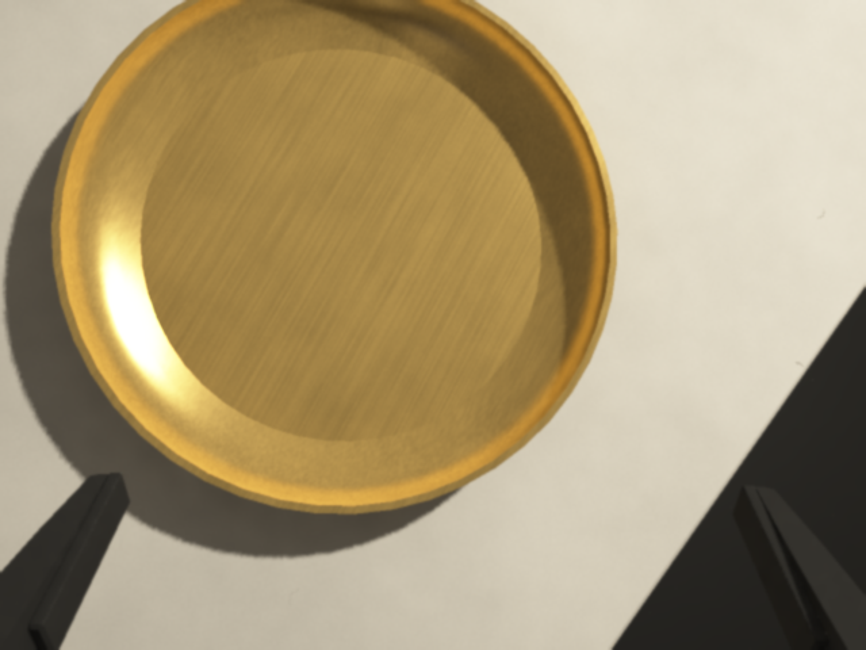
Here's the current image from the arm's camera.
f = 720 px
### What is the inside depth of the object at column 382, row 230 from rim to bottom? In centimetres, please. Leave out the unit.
2

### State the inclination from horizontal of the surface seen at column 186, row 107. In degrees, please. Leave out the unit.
23

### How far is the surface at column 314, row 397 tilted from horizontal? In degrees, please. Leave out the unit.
0

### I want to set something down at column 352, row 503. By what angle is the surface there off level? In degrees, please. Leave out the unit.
70

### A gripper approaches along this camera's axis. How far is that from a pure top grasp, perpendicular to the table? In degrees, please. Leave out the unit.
10

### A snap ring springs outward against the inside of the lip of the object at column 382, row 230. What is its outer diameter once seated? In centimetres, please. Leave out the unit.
17

